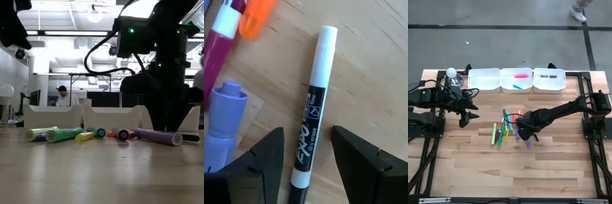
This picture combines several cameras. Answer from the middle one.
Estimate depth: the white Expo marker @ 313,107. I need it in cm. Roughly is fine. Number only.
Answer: 9
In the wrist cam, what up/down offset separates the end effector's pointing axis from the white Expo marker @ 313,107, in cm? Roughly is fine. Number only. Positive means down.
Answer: -2
